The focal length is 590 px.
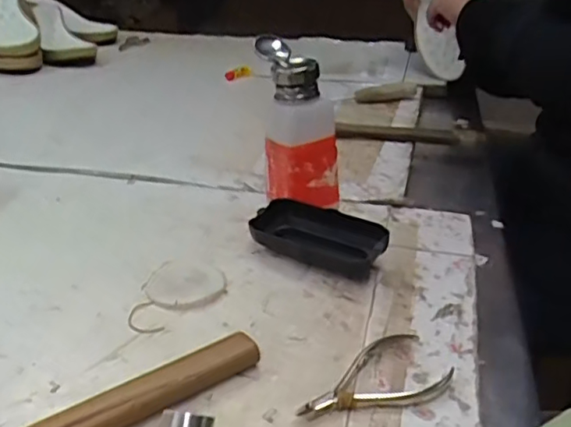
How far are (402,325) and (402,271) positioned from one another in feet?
0.218

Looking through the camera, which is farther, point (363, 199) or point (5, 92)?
point (5, 92)

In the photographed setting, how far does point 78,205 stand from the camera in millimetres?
560

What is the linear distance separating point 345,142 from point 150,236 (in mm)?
285

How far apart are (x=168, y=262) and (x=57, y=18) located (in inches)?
33.75

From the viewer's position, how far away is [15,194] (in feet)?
1.971

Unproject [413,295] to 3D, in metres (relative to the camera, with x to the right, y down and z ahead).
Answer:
(0.095, 0.061, 0.436)

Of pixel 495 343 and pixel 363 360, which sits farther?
pixel 495 343

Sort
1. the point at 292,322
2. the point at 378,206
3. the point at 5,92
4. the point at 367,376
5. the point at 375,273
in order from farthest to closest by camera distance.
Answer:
the point at 5,92 > the point at 378,206 > the point at 375,273 > the point at 292,322 > the point at 367,376

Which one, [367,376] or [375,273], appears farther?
[375,273]

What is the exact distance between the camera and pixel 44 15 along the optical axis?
44.26 inches

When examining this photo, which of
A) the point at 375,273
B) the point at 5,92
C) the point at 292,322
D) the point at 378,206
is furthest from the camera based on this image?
the point at 5,92

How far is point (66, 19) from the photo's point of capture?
1.159 meters

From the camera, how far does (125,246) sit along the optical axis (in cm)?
50.1

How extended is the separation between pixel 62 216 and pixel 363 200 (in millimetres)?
284

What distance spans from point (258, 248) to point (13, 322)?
190 millimetres

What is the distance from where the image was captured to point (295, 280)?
0.455 metres

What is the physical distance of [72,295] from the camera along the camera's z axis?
43.7cm

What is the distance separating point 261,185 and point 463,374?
0.302 m

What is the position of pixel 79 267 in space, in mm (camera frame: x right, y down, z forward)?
(-164, 43, 467)

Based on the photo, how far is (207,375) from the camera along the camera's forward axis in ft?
1.135

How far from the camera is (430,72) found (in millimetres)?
920

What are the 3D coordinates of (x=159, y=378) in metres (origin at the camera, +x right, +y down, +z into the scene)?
(-0.073, 0.095, 0.339)
